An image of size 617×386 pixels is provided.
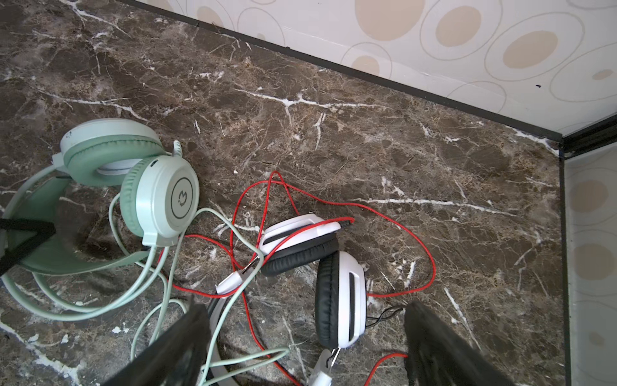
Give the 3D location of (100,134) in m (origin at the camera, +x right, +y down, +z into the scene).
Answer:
(-0.220, -0.055, 0.229)

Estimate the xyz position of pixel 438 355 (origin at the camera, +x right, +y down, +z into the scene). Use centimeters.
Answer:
(4.4, 5.2, 7.3)

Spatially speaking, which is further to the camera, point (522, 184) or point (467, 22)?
point (522, 184)

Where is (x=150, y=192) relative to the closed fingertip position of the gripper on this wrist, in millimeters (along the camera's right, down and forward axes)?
(-161, -48, 129)

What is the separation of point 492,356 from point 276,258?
1.090 ft

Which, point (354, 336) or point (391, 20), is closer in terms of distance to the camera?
point (354, 336)

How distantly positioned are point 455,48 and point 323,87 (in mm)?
224

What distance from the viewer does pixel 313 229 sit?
232 millimetres

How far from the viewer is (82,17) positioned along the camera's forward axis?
41.8cm

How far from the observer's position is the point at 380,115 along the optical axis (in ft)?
1.291

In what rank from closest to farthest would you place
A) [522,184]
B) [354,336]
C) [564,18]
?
[354,336] → [564,18] → [522,184]

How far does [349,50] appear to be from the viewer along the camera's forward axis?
418 mm

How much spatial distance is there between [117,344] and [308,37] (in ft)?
1.794

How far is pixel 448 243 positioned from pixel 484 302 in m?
0.090

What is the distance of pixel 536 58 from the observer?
1.087 feet

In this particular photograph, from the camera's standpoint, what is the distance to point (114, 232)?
1.037 feet

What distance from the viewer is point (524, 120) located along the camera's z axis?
0.425 m

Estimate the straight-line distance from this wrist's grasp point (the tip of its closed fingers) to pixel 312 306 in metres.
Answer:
0.235

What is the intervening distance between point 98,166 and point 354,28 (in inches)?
16.56

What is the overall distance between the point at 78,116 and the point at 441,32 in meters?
0.612

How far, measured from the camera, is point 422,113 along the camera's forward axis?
1.311 feet

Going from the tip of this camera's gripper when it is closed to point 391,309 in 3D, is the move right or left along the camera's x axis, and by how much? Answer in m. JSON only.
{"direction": "right", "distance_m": 0.120}

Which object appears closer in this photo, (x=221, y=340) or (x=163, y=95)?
(x=221, y=340)

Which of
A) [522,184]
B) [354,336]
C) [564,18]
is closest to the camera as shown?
[354,336]

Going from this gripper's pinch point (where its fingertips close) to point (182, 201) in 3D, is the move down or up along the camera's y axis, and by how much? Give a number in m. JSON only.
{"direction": "up", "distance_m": 0.038}

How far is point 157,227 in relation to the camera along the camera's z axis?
0.231 metres

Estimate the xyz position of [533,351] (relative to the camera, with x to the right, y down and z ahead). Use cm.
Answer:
(31.9, 21.2, 30.4)
